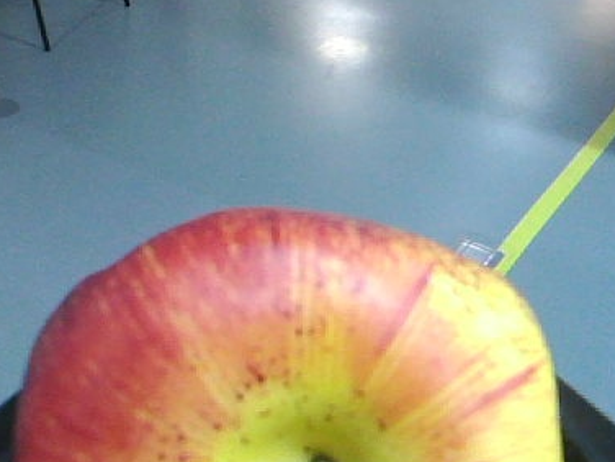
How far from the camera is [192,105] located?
2558 millimetres

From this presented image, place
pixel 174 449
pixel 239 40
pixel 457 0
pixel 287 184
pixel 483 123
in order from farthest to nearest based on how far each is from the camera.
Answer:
1. pixel 457 0
2. pixel 239 40
3. pixel 483 123
4. pixel 287 184
5. pixel 174 449

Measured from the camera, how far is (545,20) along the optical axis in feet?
9.893

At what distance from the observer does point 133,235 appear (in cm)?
201.3

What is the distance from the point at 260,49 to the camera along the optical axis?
2875mm

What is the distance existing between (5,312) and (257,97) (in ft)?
3.680

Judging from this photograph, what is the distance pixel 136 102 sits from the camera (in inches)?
101.87

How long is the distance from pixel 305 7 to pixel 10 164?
4.564 ft

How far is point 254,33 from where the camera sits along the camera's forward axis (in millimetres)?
2992

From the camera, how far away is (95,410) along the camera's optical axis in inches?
3.47

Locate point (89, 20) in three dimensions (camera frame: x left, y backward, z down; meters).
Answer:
(0.846, -3.129, -0.816)

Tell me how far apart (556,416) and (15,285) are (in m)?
1.919

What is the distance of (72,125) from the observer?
247.3cm

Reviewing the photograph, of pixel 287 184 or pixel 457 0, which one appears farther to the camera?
pixel 457 0

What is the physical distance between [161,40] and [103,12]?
0.384 metres

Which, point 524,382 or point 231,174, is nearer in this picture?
point 524,382

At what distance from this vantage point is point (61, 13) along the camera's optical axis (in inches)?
125.23

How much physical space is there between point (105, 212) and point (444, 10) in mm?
1659

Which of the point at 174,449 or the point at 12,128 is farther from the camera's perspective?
the point at 12,128

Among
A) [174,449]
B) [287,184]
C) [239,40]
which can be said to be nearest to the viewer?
[174,449]

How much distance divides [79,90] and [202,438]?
2719 mm

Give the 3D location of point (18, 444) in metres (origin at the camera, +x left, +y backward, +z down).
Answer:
(0.032, -0.091, 0.024)

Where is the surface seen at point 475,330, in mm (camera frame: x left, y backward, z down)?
(-19, -93, 11)
